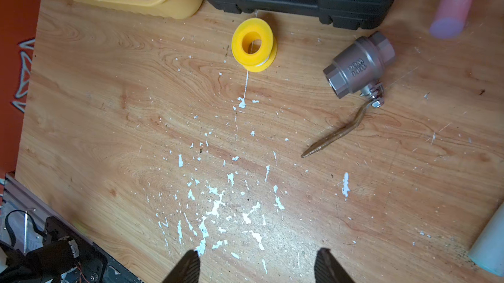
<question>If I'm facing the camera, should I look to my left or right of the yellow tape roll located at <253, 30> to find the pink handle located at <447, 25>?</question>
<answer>left</answer>
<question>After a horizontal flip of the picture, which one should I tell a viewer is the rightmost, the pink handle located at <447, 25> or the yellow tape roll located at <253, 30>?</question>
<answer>the yellow tape roll</answer>
